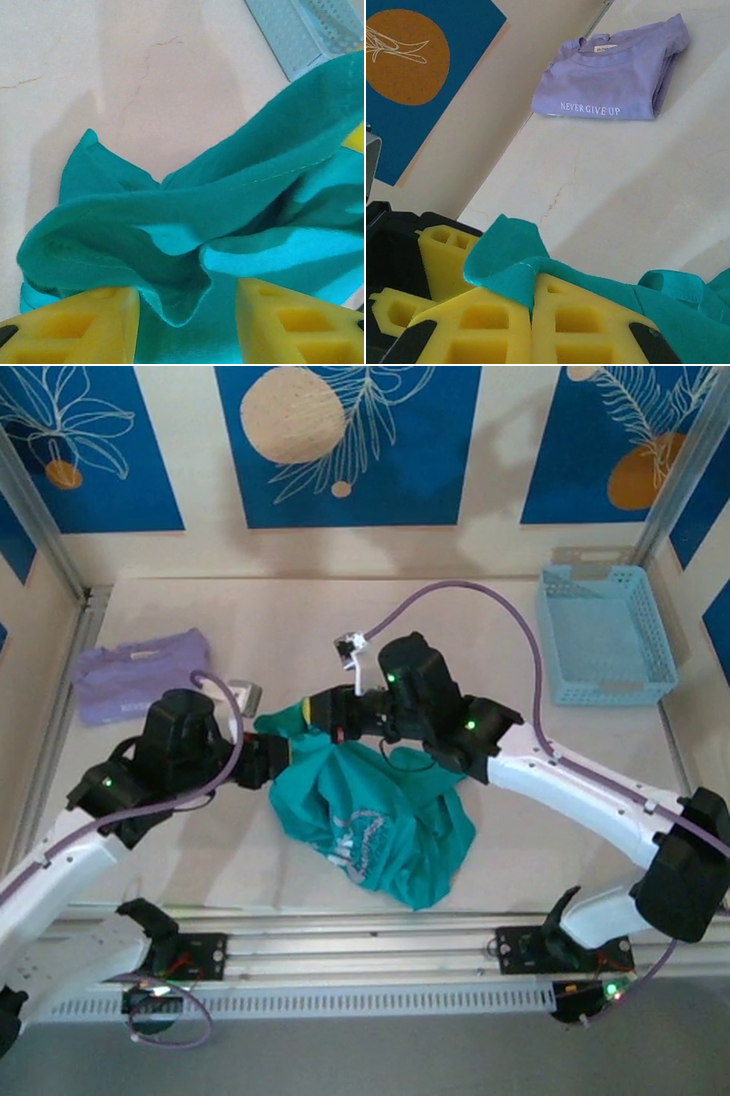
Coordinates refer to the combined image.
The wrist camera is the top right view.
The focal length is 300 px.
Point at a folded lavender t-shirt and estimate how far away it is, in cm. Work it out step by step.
Location: (614, 71)
Opposite edges: (532, 99), (672, 65)
Size in the image = √((672 − 532)² + (99 − 65)²) = 144 px
Real size ≈ 24.0 cm
Distance = focal length × real size / size in the image = 300 × 24.0 / 144 = 50.0 cm
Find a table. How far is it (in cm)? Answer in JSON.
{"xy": [683, 188], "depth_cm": 35.2}
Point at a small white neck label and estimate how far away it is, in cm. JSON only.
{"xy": [601, 48], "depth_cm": 50.0}
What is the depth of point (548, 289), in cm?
8.0
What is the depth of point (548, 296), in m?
0.075
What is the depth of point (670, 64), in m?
0.431
